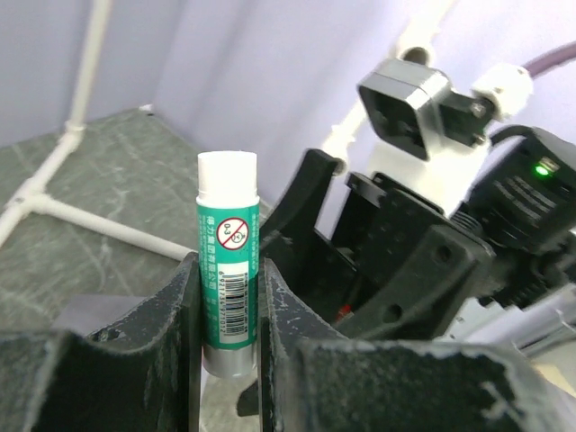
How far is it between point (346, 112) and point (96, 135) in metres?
0.518

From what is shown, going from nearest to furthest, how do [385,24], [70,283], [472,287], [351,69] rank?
[472,287], [70,283], [385,24], [351,69]

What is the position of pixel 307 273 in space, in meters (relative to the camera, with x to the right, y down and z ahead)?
(0.012, 0.037, 0.257)

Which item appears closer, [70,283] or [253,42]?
[70,283]

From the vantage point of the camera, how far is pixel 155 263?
24.81 inches

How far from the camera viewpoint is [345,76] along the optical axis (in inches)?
30.42

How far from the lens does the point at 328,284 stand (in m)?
0.243

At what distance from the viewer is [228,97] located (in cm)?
88.1

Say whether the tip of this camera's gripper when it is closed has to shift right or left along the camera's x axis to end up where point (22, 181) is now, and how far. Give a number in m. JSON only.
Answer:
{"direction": "left", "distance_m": 0.425}

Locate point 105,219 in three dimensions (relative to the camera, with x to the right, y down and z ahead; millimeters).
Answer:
(-300, 5, 613)

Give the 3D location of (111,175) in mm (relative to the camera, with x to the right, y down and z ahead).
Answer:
(-341, -79, 720)

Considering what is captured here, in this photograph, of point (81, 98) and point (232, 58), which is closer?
point (81, 98)

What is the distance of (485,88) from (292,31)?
67.0 centimetres

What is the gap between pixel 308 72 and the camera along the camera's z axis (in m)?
0.794

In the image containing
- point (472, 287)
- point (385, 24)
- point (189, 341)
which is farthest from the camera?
point (385, 24)

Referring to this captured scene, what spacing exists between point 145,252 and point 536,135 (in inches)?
22.29

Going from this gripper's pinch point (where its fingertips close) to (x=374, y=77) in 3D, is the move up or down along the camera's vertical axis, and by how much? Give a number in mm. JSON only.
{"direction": "up", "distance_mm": 88}

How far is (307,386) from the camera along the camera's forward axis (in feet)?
0.106

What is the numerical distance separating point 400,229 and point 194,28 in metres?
0.805

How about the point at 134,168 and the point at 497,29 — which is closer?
the point at 497,29

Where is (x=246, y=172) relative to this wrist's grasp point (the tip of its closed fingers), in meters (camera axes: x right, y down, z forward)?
(0.007, -0.032, -0.027)

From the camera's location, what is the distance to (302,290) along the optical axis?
0.260 m

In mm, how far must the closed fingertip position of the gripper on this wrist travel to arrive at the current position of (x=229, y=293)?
45

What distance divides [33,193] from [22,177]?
3.01 inches

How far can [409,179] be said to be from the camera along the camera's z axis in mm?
216

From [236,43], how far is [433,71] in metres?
0.722

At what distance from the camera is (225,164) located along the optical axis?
0.118 metres
